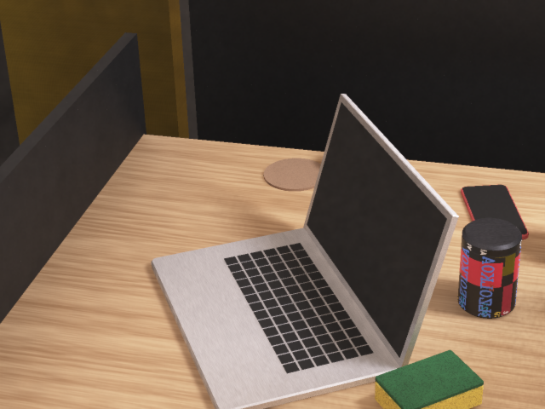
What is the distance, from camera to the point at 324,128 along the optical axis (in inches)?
88.02

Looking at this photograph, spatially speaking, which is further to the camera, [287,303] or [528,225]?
[528,225]

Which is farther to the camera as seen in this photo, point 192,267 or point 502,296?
point 192,267

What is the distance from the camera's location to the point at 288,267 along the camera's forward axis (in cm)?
157.9

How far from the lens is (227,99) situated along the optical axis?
2257 mm

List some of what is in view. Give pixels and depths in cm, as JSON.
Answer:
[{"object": "can", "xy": [489, 267], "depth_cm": 144.3}, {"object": "sponge", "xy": [430, 385], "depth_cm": 132.4}]

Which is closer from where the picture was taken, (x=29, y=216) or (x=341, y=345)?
(x=341, y=345)

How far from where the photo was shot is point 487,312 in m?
1.477

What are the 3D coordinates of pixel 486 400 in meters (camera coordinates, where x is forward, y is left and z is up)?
(1.351, -0.248, -0.227)

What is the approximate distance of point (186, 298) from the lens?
1523 mm

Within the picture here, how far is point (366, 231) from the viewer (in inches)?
58.50

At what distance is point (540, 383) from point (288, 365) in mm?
298

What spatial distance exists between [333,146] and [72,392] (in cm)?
48.5

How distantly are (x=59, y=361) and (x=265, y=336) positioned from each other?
0.255m

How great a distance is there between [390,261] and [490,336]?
0.531 feet

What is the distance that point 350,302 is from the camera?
150.6 centimetres

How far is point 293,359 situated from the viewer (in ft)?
4.615

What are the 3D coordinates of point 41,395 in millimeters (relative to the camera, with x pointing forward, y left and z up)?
(1381, 273, -226)
